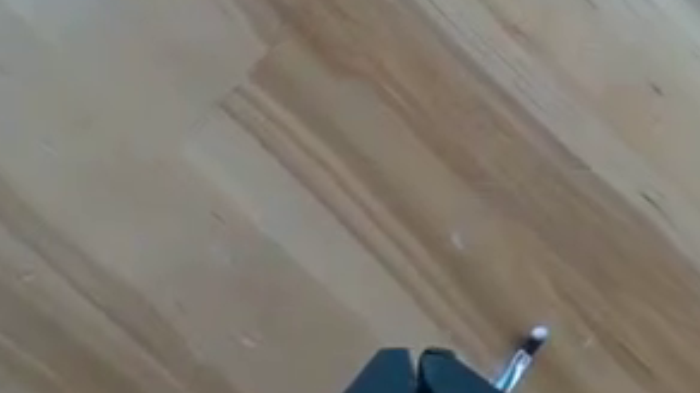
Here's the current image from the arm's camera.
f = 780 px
Question: Report the depth value at pixel (195,61). I need it in cm. No need to be exact.
Answer: 21

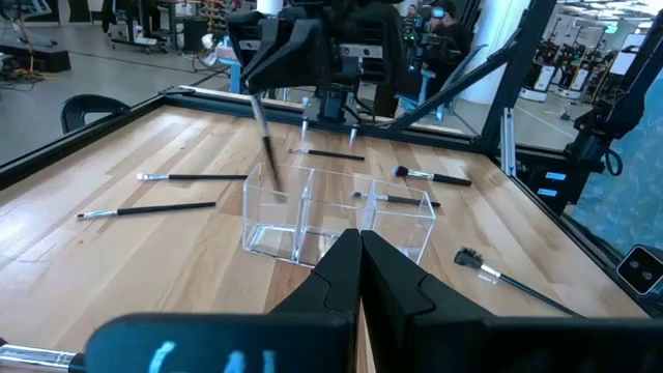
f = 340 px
Question: Report the depth value at pixel (640,298). I need it in cm. No need to be exact.
Answer: 37

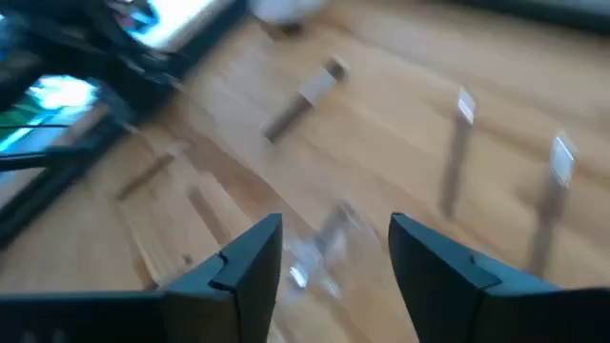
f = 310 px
Question: Report the depth value at pixel (458,70). I need it in cm. No need to be exact.
Answer: 34

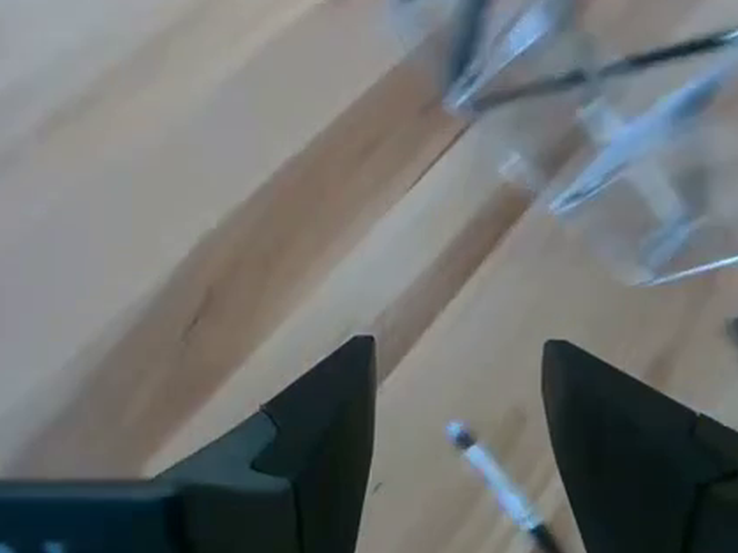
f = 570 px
Question: Report the depth value at pixel (330,212). I need it in cm. No need to be exact.
Answer: 23

